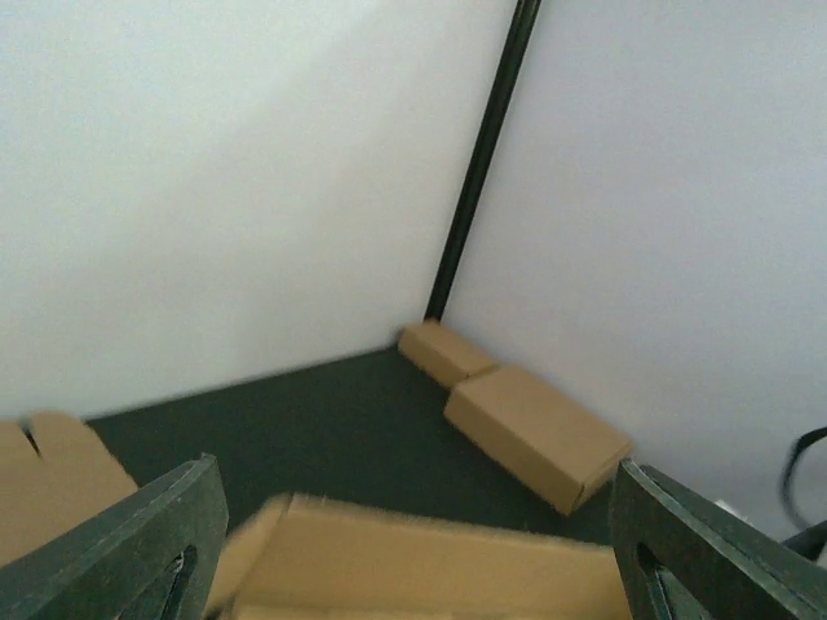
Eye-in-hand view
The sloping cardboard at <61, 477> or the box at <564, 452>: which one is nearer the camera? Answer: The sloping cardboard
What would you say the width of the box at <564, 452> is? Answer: ~265 millimetres
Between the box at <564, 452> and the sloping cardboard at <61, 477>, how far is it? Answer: ~663 millimetres
